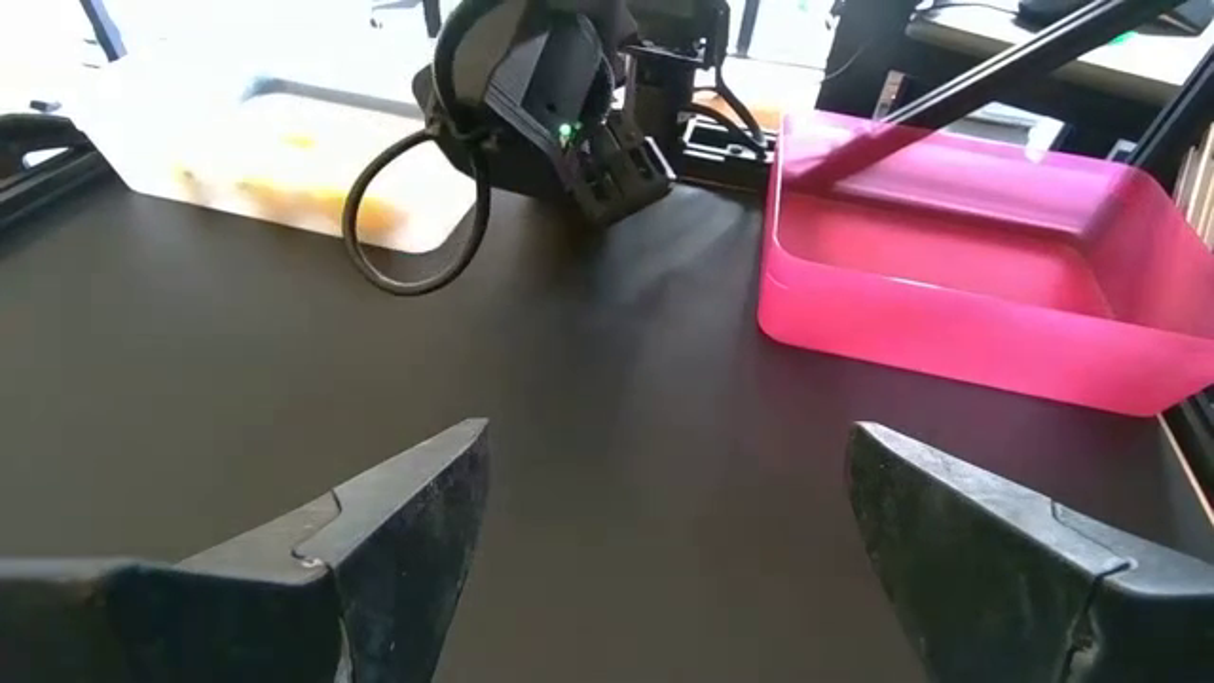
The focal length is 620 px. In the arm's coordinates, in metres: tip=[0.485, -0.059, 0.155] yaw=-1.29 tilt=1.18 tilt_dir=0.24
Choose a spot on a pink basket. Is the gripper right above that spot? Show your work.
Pink basket: pixel (989, 266)
Going straight down, the gripper lands: below the image
Error right in the image ≈ 0.274 m
Error up in the image ≈ 0.297 m
Image right, in the arm's axes = (cos(yaw), sin(yaw)) = (cos(-1.29), sin(-1.29)) = (0.277, -0.961)
Image up, in the arm's axes = (-sin(yaw), cos(yaw)) = (0.961, 0.277)
Move = error right × image right + error up × image up = 0.274 × (0.277, -0.961) + 0.297 × (0.961, 0.277) = (0.361, -0.181) m
Target = tip + move = (0.485, -0.059) + (0.361, -0.181) = (0.846, -0.240) m
Distance to move = √(0.361² + (-0.181)²) = 0.404 m
Lined up (within 0.02 m)? 0.404 ≥ 0.02, so no
